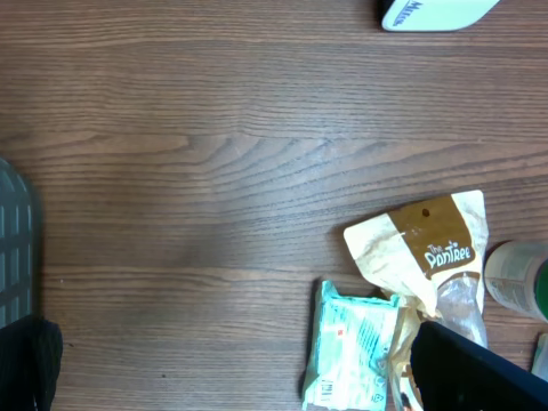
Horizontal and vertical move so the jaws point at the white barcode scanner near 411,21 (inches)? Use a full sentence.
Centering the claw on the white barcode scanner near 411,21 means moving it 6.2 inches right and 3.0 inches up.

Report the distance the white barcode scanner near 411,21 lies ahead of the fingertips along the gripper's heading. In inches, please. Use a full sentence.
In the pointing direction, the distance still to close between the jaws and the white barcode scanner near 411,21 is 11.6 inches.

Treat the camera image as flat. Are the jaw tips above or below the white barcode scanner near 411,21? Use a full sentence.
In the camera image, the jaw tips are below the white barcode scanner near 411,21.

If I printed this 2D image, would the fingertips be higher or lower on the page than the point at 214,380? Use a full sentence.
The fingertips are higher in the 2D image.

